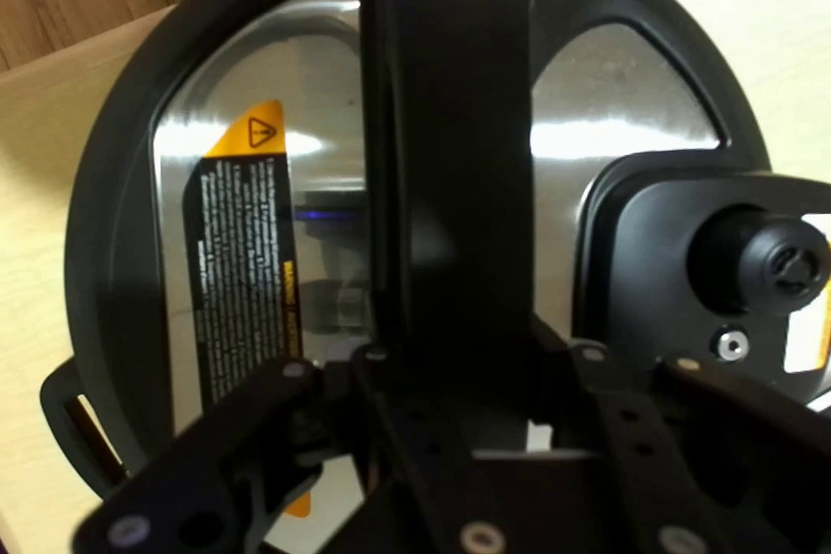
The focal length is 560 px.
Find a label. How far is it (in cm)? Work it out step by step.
Position in the image: (238, 191)
Endpoints: (188, 259), (294, 249)
Size in the image = sqrt((294 - 188)^2 + (259 - 249)^2) = 106 px
True size: about 3.4 cm
Distance = focal length * true size / size in the image = 560 * 3.4 / 106 = 18.0 cm
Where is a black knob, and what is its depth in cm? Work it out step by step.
Position in the image: (759, 252)
Endpoints: (758, 313), (762, 210)
Size in the image = sqrt((762 - 758)^2 + (313 - 210)^2) = 103 px
True size: about 2.9 cm
Distance = focal length * true size / size in the image = 560 * 2.9 / 103 = 15.8 cm
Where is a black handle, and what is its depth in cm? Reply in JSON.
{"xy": [88, 452], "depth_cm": 27.3}
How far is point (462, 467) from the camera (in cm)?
8.6
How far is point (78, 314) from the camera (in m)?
0.186
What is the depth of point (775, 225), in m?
0.156
